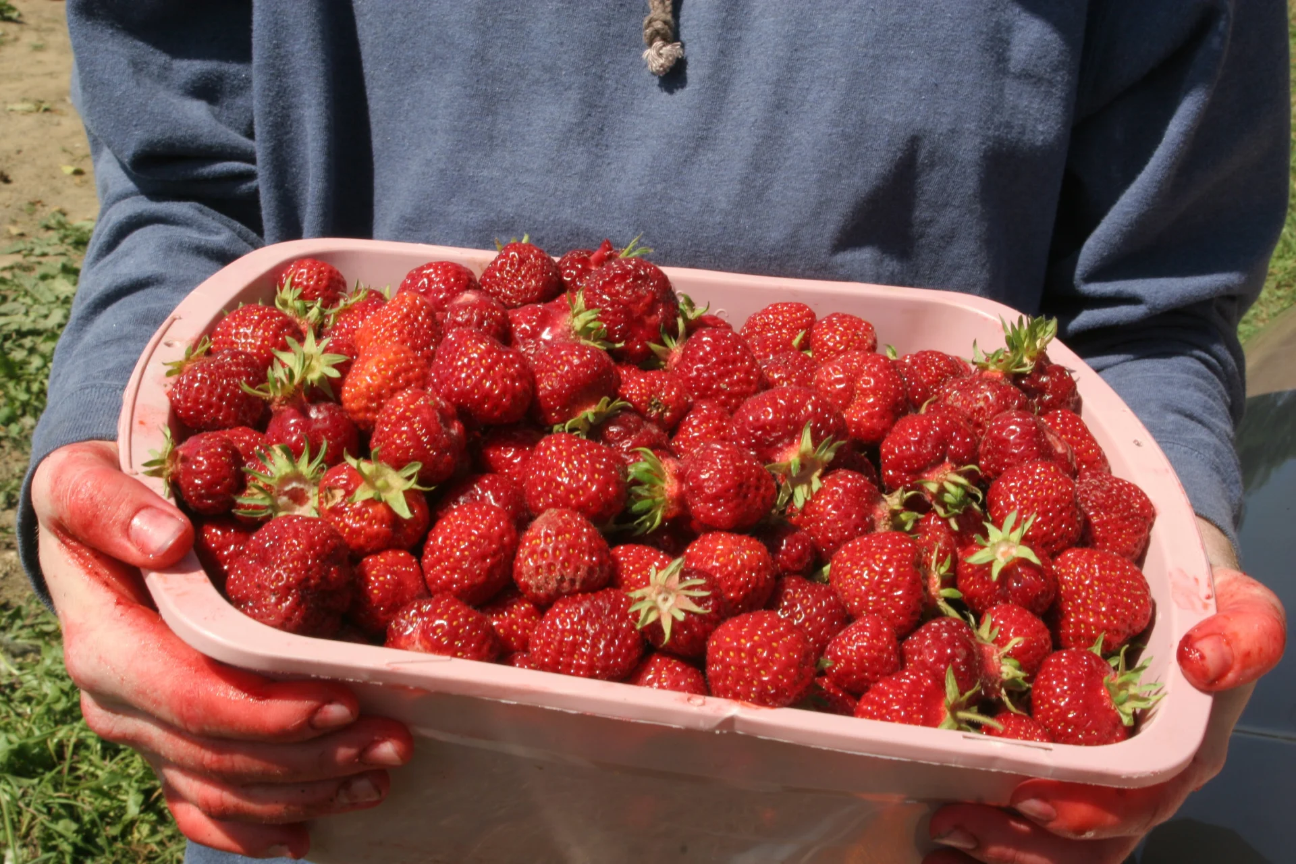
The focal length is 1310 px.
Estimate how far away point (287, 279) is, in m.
0.51
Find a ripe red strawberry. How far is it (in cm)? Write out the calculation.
Pixel: (1089, 697)
Opposite edges: (1032, 696), (1159, 697)
Span in pixels = √((1159 − 1032)² + (697 − 696)²) = 127 px
Real span ≈ 3.9 cm
Depth = focal length × real span ÷ span in pixels = 1310 × 3.9 ÷ 127 = 40.2 cm
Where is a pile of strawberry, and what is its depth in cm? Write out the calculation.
Pixel: (665, 495)
Opposite edges: (175, 410), (1147, 588)
Span in pixels = √((1147 − 175)² + (588 − 410)²) = 988 px
Real span ≈ 32.9 cm
Depth = focal length × real span ÷ span in pixels = 1310 × 32.9 ÷ 988 = 43.6 cm
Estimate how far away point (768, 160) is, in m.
0.53
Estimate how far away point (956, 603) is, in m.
0.45
